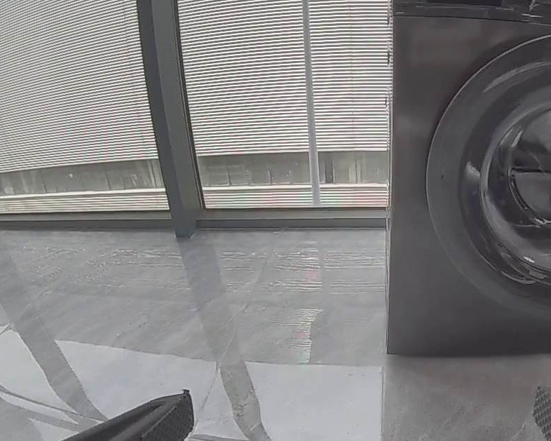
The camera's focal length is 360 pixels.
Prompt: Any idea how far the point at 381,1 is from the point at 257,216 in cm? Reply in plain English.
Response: ~94.5 centimeters

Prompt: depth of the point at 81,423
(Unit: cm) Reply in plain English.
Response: Its depth is about 73.0 centimeters.

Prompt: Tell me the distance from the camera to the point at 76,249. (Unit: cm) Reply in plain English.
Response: Its depth is about 152.6 centimeters.

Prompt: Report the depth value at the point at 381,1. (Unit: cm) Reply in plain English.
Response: Roughly 109.1 centimeters.

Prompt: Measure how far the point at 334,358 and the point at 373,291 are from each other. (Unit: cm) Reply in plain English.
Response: Looks like 28.3 centimeters.

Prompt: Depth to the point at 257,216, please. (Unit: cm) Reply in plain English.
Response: It's about 150.6 centimeters away.

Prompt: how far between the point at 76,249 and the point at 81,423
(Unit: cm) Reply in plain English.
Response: My estimate is 95.3 centimeters.

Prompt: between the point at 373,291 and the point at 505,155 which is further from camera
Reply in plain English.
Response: The point at 373,291 sits farther back.

